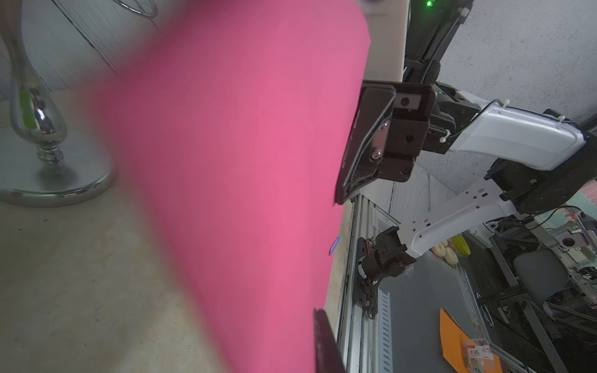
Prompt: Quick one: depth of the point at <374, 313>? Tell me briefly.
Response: Close to 48.5 centimeters.

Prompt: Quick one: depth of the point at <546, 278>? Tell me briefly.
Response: Close to 133.4 centimeters.

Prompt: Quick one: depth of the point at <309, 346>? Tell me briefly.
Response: Close to 7.0 centimeters.

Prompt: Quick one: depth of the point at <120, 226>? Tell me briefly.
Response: Close to 32.8 centimeters.

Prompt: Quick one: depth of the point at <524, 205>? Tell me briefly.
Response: Close to 32.0 centimeters.

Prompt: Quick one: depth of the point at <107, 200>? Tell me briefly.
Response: Close to 33.9 centimeters.

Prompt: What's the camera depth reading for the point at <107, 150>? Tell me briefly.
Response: Maybe 36.4 centimeters.

